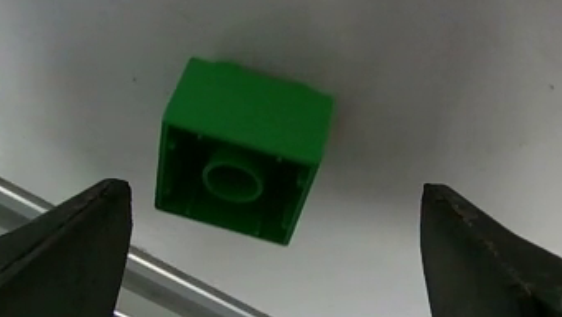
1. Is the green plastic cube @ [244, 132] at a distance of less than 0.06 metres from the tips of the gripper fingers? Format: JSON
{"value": true}
